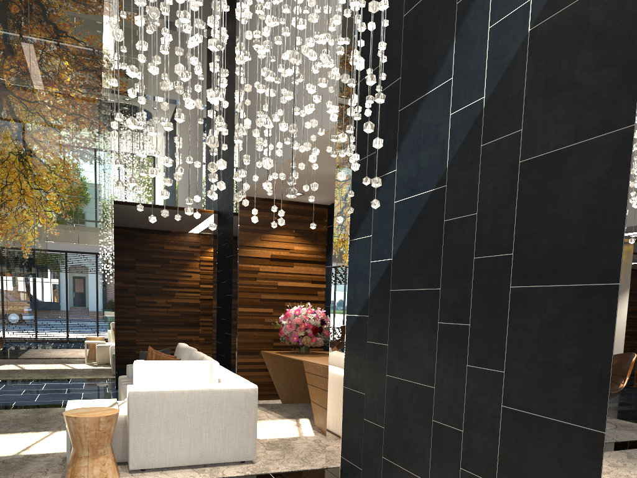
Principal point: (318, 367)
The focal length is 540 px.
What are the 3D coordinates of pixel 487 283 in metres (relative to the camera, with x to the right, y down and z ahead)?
(0.83, -0.41, 2.63)

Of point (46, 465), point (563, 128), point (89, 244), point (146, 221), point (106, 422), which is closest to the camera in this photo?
point (563, 128)

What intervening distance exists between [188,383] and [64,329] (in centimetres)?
425

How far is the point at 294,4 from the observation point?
16.7 ft

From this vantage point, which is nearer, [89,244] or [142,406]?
[142,406]

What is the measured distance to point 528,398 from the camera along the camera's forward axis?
7.83 ft

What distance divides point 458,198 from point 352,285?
1.31m

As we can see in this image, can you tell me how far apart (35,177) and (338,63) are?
4.41m

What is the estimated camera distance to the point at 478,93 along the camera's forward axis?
8.76 feet

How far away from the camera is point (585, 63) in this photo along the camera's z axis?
2.09 metres

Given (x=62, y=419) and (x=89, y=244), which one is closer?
(x=62, y=419)

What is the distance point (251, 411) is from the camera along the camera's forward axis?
4497 mm

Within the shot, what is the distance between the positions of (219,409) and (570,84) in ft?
10.6

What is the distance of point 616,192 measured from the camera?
1.97 metres

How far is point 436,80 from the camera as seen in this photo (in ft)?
9.84

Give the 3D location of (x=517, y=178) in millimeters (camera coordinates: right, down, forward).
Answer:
(903, -856, 2430)

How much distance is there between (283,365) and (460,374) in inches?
183

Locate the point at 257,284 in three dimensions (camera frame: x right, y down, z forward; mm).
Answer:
(-838, -1148, 7408)

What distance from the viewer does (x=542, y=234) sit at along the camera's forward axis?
2298mm

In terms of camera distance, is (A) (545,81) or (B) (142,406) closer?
(A) (545,81)

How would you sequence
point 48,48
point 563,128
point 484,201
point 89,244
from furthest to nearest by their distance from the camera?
point 89,244
point 48,48
point 484,201
point 563,128

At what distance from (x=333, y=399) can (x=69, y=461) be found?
2043 mm

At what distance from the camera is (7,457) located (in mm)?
4528
